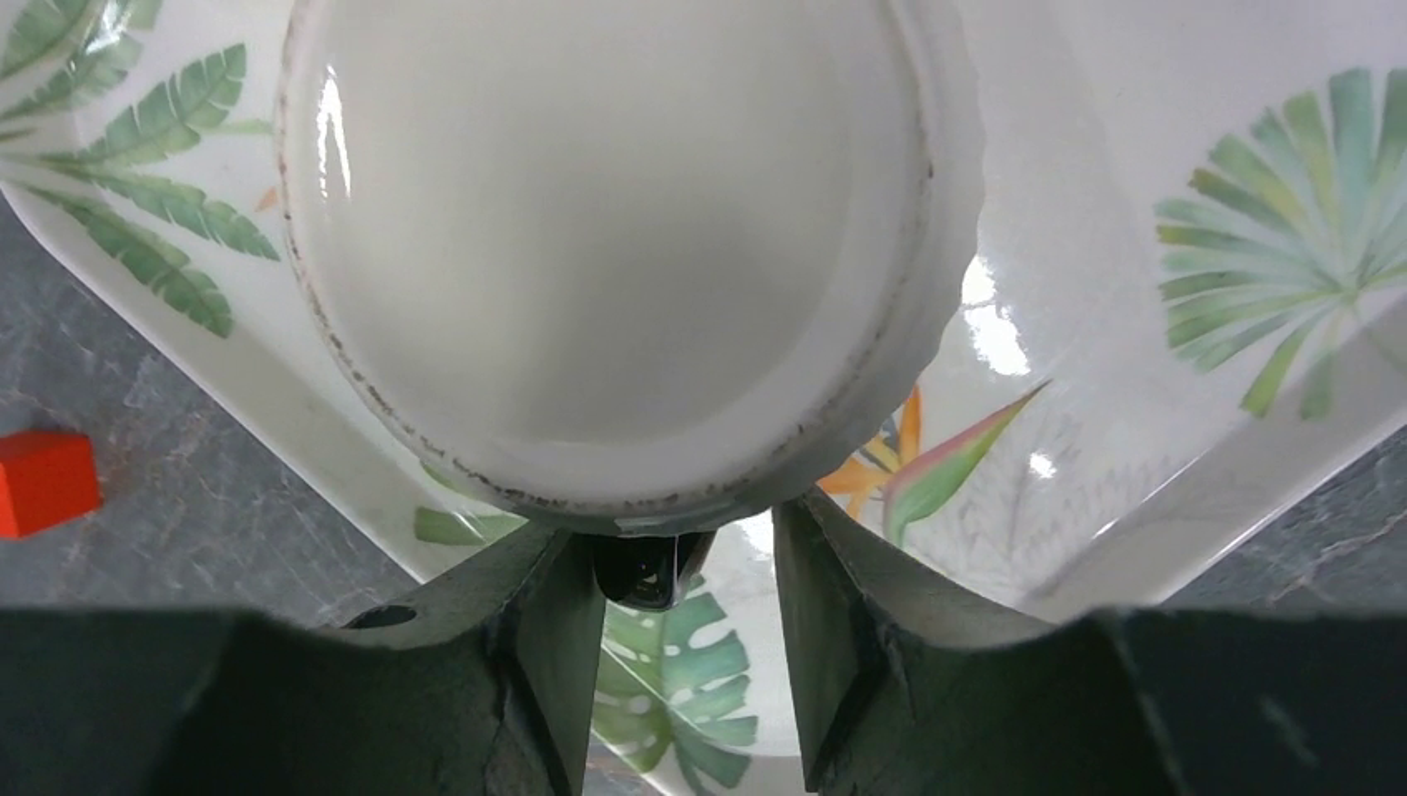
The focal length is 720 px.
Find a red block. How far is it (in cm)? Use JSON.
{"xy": [50, 496], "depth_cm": 22.0}
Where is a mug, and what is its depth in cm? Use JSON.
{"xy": [628, 266], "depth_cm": 7.9}
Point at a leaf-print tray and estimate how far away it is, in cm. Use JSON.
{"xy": [1165, 377], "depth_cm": 16.0}
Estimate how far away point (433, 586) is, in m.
0.09
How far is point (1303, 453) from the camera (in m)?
0.15
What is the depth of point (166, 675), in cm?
3.2
